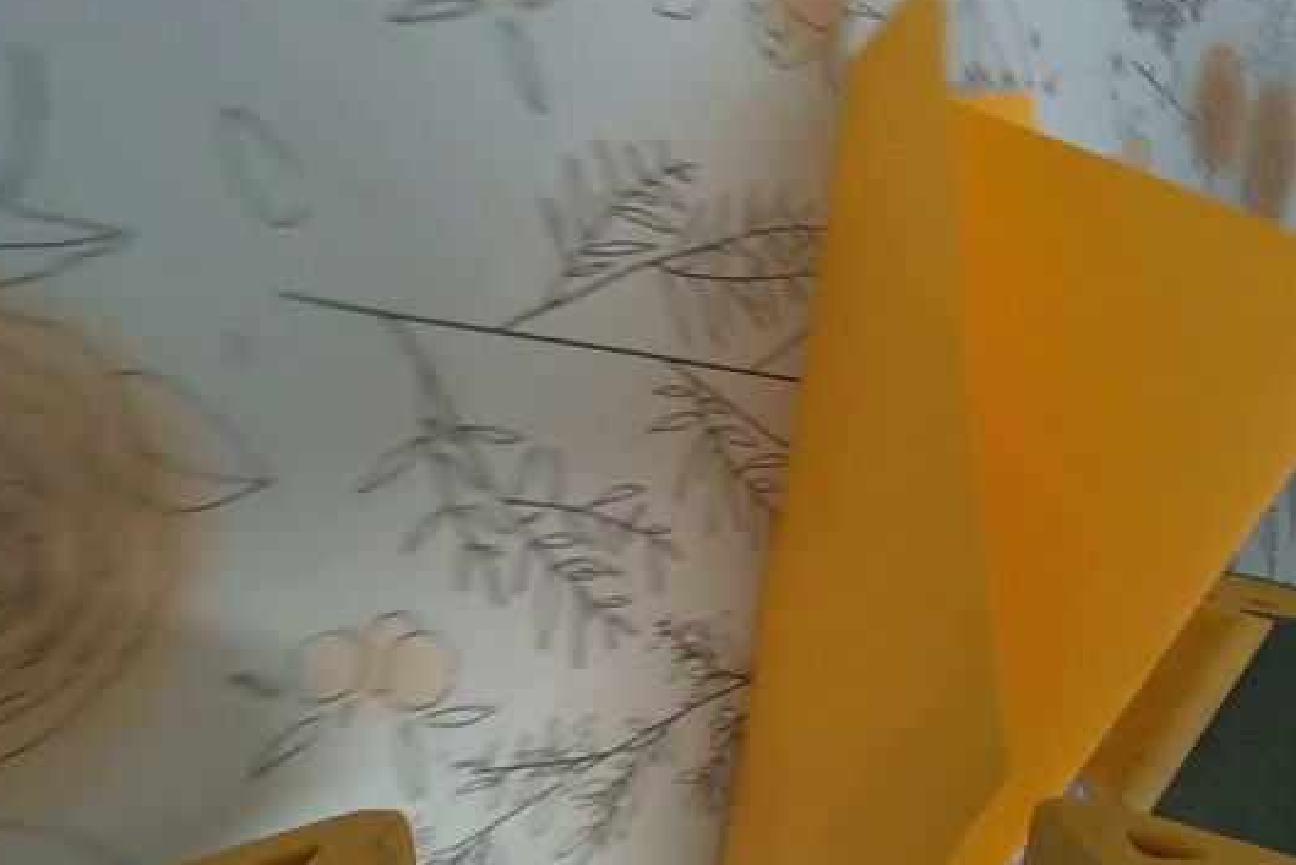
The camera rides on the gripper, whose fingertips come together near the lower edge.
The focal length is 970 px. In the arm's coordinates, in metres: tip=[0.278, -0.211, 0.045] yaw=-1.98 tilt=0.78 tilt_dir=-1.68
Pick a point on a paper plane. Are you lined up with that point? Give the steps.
Paper plane: pixel (1005, 518)
Going straight down, the gripper lands at: (516, 728)
Error right in the picture ≈ 0.048 m
Error up in the picture ≈ 0.025 m
Picture right, in the arm's axes = (cos(yaw), sin(yaw)) = (cos(-1.98), sin(-1.98)) = (-0.398, -0.917)
Picture up, in the arm's axes = (-sin(yaw), cos(yaw)) = (0.917, -0.398)
Move = error right · picture right + error up · picture up = 0.048 · (-0.398, -0.917) + 0.025 · (0.917, -0.398) = (0.004, -0.054) m
Goal = tip + move = (0.278, -0.211) + (0.004, -0.054) = (0.282, -0.265) m
Distance to move = √(0.004² + (-0.054)²) = 0.054 m
Lined up (within 0.02 m)? 0.054 ≥ 0.02, so no
